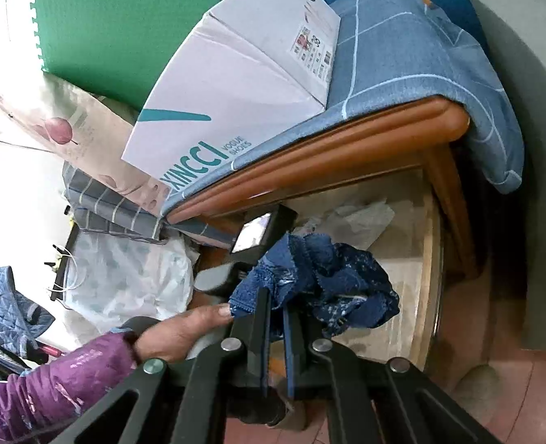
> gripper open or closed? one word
Closed
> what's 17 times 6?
17 times 6 is 102.
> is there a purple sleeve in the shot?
Yes, at the lower left
> What's the distance from my viewpoint to the white shoe box at (x=239, y=80) in millimeters? Reply in plain English.
Around 163 mm.
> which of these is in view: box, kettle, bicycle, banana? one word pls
Box
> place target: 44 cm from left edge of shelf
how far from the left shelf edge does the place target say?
44 cm
